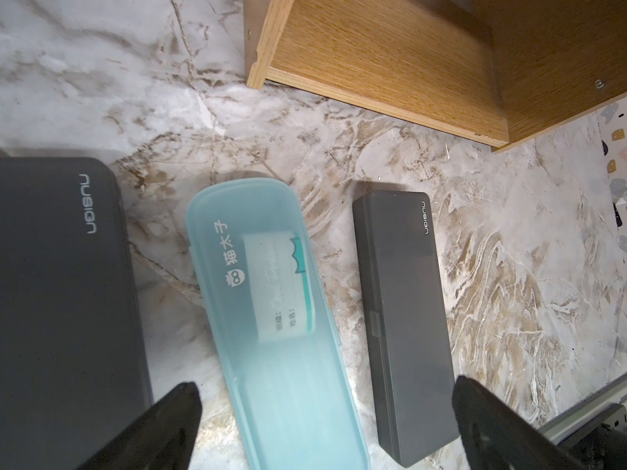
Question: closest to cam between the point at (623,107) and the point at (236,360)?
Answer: The point at (236,360)

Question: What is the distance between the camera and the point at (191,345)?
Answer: 16.1 cm

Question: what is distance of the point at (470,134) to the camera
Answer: 28.4 cm

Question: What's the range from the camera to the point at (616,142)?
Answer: 53.9 cm

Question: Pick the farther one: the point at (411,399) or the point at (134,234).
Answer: The point at (411,399)

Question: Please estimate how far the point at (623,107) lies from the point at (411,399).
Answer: 76.9 cm

